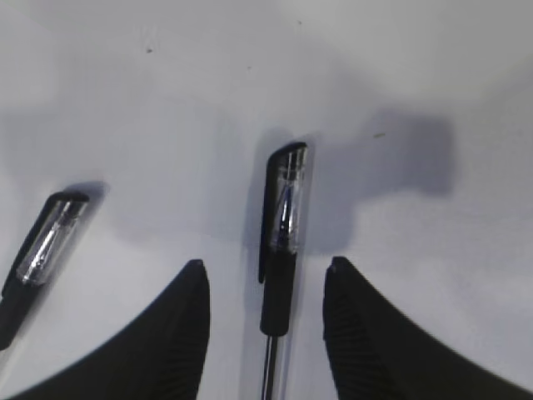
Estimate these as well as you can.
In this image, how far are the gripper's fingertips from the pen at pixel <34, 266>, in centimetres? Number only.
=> 8.4
